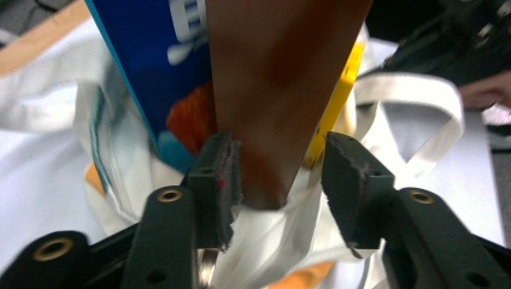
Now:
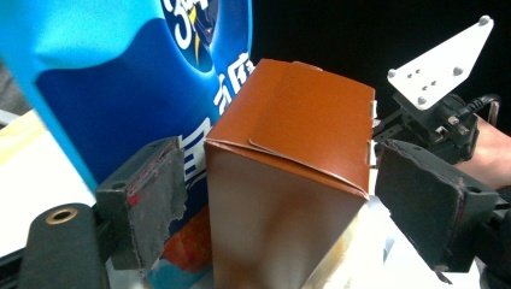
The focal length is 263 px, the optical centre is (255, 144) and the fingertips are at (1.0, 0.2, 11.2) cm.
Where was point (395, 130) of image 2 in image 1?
[431, 38]
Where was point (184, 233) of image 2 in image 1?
[190, 104]
